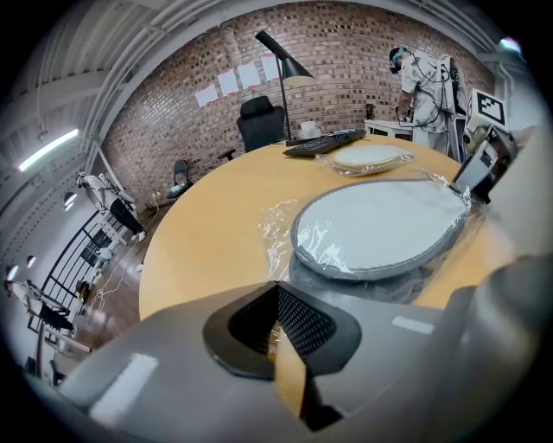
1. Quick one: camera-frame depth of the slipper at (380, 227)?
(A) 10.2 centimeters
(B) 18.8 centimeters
A
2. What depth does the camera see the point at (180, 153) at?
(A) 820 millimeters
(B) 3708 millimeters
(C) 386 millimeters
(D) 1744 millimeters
D
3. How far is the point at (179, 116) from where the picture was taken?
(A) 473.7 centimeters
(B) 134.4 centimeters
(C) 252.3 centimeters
B
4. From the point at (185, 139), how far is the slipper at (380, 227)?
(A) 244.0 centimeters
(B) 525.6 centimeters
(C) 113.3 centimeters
A
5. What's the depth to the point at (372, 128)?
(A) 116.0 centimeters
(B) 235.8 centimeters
A
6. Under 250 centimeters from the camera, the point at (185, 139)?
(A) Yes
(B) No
A
